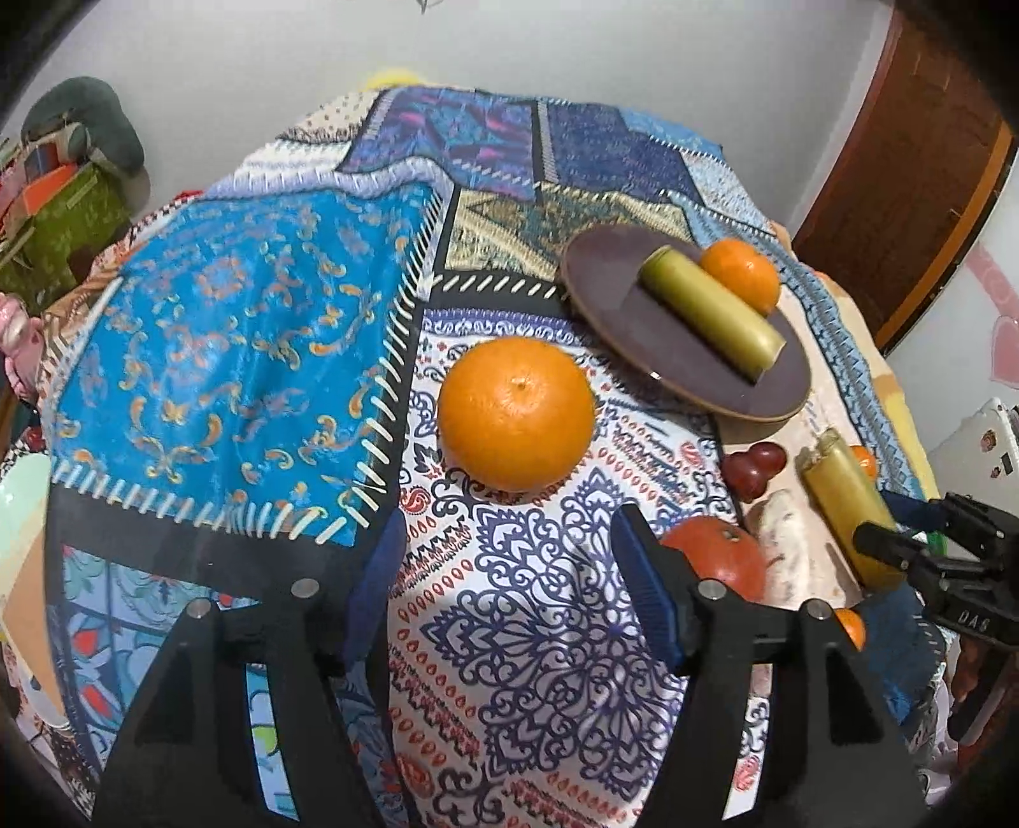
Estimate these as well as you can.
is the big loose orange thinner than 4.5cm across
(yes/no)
no
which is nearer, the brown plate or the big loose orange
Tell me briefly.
Going with the big loose orange.
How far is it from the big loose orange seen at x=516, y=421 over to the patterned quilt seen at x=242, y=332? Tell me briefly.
Roughly 14.2cm in a straight line.
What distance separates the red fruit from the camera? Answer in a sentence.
The camera is 11.7cm from the red fruit.
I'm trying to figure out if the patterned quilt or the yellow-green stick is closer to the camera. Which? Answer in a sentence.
It's the patterned quilt.
